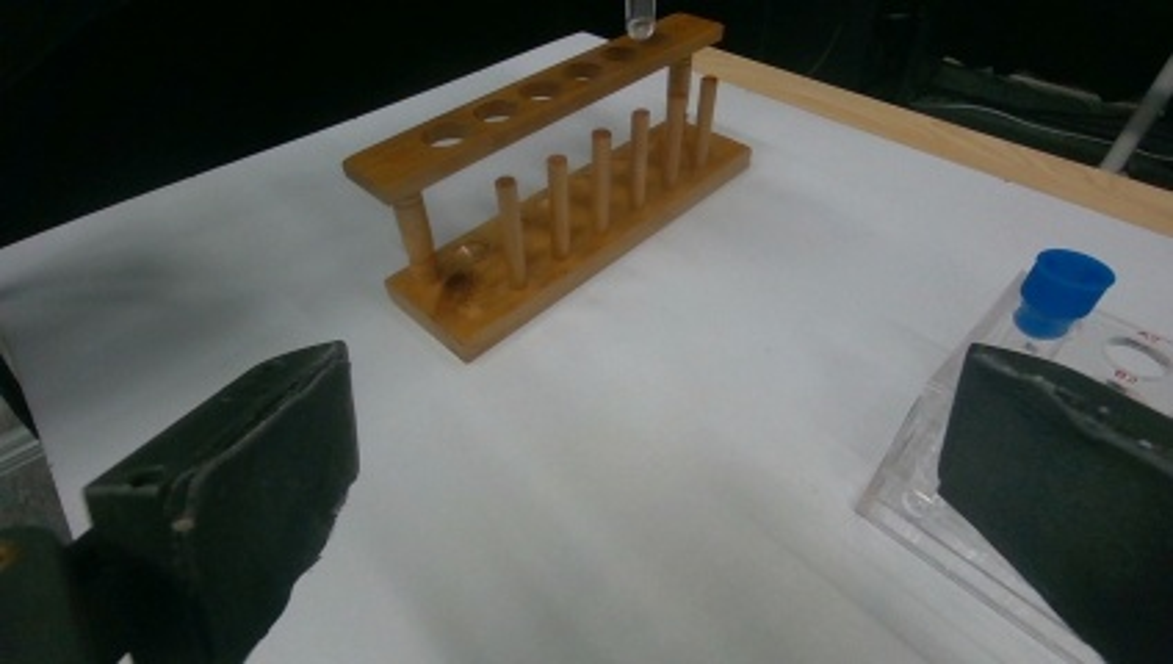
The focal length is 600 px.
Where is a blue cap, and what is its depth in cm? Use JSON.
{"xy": [1069, 280], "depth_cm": 14.4}
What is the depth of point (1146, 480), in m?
0.06
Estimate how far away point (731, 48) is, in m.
1.48
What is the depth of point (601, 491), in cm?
23.8
